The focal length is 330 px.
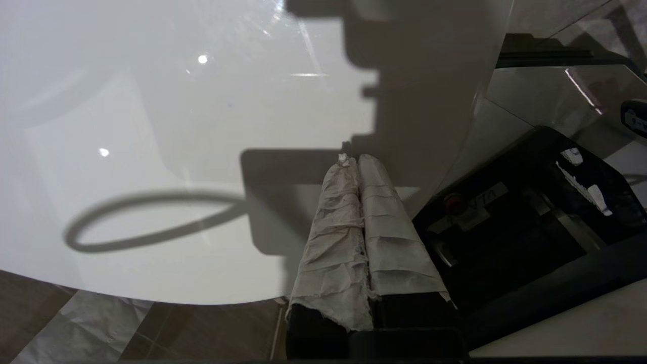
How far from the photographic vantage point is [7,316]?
0.450m

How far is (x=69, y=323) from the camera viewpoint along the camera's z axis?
0.413m

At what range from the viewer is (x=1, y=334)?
17.22 inches

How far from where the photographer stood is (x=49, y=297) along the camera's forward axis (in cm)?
49.7
